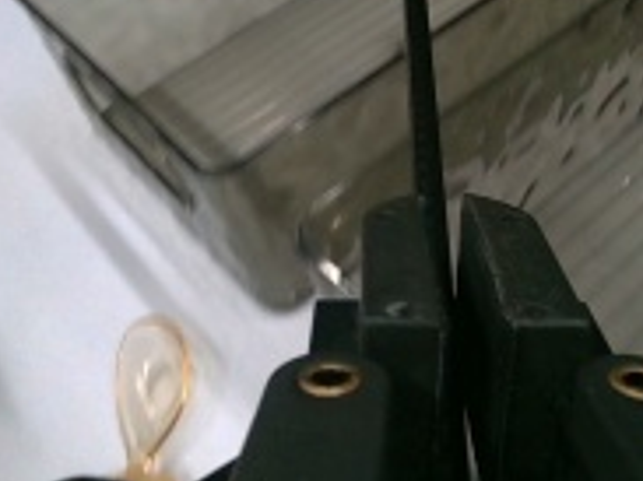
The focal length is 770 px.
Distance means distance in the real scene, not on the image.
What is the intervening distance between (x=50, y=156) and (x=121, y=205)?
2.07 inches

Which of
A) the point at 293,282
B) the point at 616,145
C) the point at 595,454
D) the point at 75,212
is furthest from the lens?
the point at 75,212

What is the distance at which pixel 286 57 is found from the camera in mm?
356

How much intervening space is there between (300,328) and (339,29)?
0.16m

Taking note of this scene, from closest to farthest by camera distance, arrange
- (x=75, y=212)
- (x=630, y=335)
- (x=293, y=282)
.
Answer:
(x=630, y=335) < (x=293, y=282) < (x=75, y=212)

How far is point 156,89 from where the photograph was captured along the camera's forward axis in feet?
1.18

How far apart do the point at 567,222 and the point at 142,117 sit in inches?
5.93

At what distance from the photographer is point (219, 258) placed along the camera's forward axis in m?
0.28

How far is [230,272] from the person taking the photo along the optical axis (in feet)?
0.92

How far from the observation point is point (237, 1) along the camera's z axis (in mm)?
364

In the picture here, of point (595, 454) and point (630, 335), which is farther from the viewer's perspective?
point (630, 335)

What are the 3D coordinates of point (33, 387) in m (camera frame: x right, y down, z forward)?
(-0.100, 0.051, 0.274)

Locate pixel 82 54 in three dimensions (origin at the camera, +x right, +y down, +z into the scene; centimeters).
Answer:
(-8.0, -6.3, 25.8)

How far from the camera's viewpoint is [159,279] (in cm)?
29.3

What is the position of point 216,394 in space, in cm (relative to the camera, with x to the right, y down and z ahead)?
(-3.4, 5.1, 25.8)

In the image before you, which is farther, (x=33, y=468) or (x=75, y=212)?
(x=75, y=212)

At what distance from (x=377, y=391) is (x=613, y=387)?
21mm

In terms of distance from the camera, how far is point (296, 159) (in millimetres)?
222

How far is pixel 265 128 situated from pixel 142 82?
70 mm

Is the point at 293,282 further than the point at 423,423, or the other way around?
the point at 293,282

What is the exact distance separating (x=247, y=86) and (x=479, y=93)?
0.16 metres

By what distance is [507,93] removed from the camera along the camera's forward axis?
0.22 m

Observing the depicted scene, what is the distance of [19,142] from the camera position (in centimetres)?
35.7
